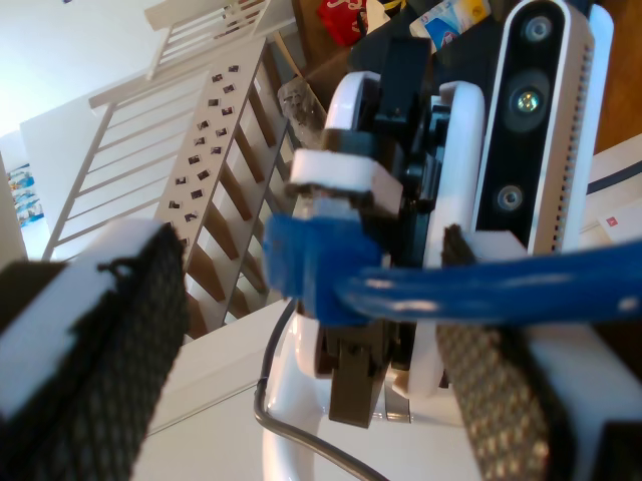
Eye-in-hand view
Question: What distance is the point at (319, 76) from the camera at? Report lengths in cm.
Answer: The depth is 421.0 centimeters.

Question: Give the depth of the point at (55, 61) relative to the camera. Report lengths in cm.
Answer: Roughly 417.5 centimeters from the viewpoint.

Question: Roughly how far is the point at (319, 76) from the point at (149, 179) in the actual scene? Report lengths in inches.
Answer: Somewhere around 53.9 inches.

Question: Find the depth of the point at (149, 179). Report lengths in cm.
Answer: The camera is 423.6 centimeters from the point at (149, 179).

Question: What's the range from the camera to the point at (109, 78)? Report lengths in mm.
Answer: It's 4339 millimeters away.

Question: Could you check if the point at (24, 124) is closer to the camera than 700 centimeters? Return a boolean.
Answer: True

